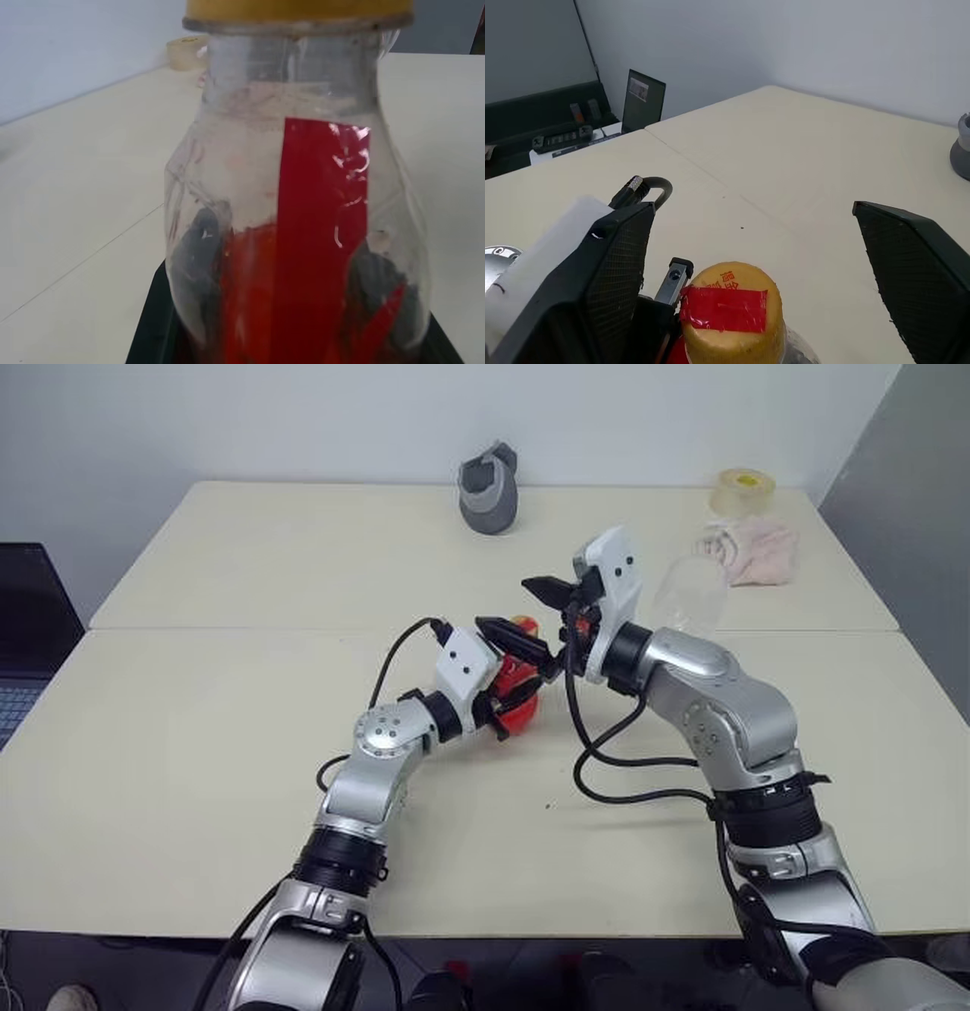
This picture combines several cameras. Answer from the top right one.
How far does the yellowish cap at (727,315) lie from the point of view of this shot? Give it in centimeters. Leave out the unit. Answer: 8.9
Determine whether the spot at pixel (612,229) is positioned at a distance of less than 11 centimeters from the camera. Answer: yes
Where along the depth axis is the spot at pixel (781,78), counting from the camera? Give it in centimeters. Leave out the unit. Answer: 82.0
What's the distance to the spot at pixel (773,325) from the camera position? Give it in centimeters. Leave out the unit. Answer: 8.5
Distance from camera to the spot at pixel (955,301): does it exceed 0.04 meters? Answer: yes
